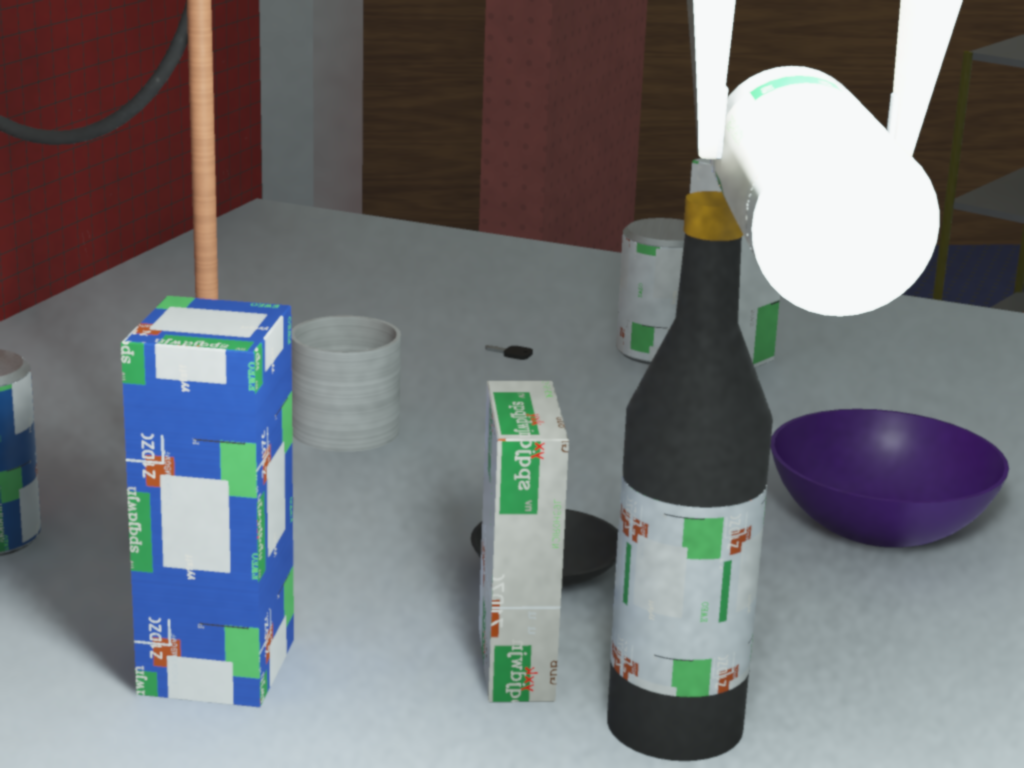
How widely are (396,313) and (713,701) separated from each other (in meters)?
0.74

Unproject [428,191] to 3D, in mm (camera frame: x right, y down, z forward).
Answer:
(-220, -508, 4826)

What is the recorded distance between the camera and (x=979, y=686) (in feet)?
3.49

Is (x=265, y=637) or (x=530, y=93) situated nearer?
(x=265, y=637)

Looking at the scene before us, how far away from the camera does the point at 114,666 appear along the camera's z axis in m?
1.05

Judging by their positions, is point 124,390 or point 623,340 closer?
point 124,390

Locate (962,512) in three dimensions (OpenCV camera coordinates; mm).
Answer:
(293, 84, 1188)

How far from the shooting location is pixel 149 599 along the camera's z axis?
999mm

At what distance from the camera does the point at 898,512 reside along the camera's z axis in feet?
3.86

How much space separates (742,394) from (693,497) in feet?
0.19

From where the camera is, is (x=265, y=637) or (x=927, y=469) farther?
(x=927, y=469)

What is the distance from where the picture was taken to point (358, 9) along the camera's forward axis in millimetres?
3309

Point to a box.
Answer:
(522, 540)

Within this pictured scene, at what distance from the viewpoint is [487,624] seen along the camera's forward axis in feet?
3.40

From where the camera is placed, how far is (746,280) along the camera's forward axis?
1.50 meters

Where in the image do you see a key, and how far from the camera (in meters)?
[512,351], 1.551 meters

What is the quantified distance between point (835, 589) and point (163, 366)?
0.47 metres

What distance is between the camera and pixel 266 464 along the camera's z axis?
3.225 feet

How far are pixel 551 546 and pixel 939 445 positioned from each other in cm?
41.9
